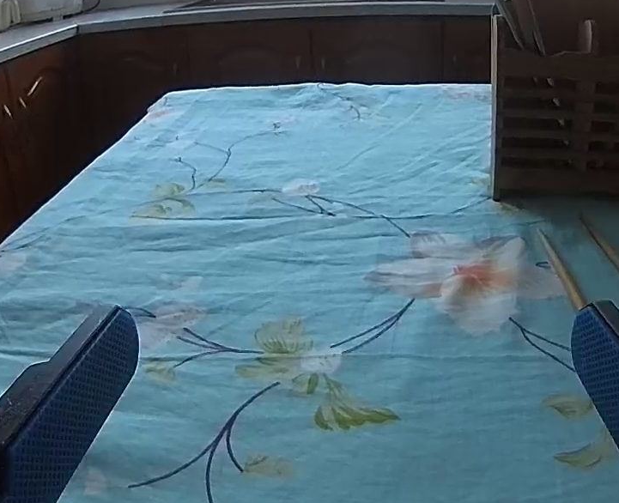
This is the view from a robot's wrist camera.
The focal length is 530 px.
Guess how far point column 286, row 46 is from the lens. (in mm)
About 1349mm

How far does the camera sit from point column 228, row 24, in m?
About 1.333m

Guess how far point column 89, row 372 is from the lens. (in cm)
About 9.0cm

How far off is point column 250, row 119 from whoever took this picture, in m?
About 0.589m

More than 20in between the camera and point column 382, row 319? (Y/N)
N

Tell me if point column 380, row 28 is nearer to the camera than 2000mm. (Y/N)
Y

